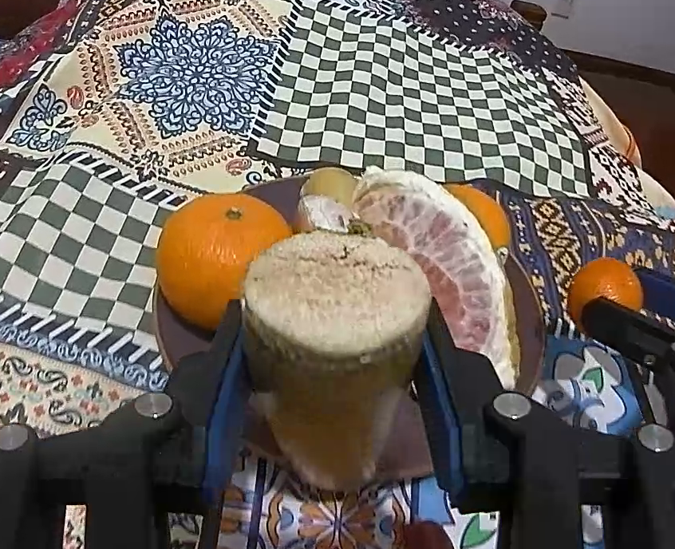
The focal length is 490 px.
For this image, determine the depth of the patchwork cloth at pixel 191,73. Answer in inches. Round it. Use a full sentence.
In this image, the depth of the patchwork cloth at pixel 191,73 is roughly 13 inches.
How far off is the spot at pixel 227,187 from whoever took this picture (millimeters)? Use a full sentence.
The z-distance from the camera to the spot at pixel 227,187 is 295 millimeters.
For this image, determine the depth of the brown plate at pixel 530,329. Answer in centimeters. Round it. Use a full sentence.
The camera sees the brown plate at pixel 530,329 at a depth of 24 centimeters.
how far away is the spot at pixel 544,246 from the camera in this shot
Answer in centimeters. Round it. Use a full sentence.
In this image, the depth of the spot at pixel 544,246 is roughly 29 centimeters.
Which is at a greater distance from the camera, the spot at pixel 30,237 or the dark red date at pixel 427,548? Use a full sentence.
Between the dark red date at pixel 427,548 and the spot at pixel 30,237, the one that lies farther from the camera is the spot at pixel 30,237.
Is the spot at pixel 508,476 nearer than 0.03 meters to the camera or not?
nope
